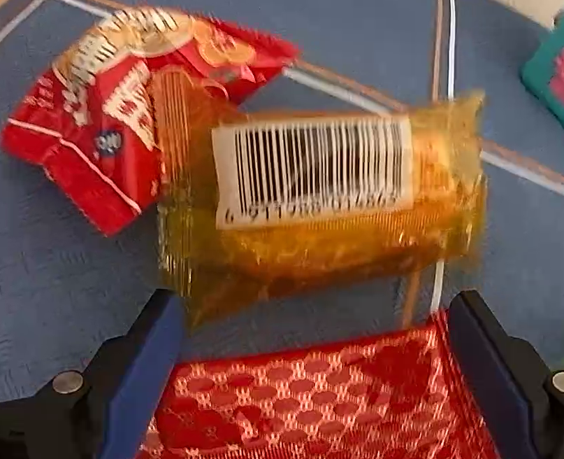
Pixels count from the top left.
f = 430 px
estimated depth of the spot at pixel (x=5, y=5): 6.0 in.
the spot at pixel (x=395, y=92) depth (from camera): 7.0 in.
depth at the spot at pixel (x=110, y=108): 3.9 in.
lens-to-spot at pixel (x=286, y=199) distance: 4.0 in.
